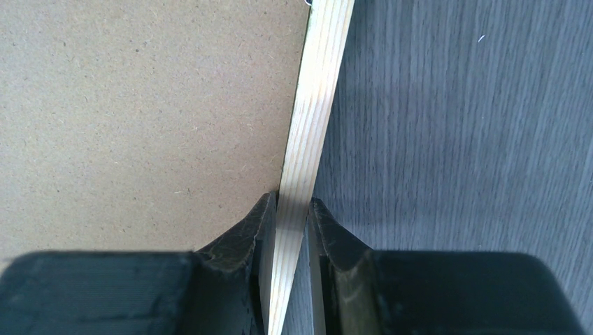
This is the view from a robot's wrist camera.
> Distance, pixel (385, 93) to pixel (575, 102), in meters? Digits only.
0.080
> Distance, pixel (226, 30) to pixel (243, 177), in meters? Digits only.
0.069
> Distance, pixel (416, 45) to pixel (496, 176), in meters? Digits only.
0.074
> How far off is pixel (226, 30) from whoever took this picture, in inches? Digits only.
5.1
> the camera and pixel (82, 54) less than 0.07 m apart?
No.
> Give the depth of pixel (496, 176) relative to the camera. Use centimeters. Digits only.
14.3
